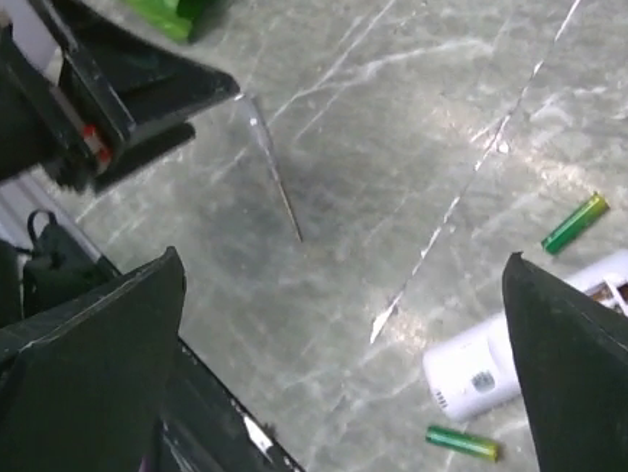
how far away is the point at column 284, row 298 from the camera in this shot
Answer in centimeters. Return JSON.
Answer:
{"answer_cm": 42.8}
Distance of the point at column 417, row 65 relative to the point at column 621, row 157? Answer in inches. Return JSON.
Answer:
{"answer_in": 6.0}
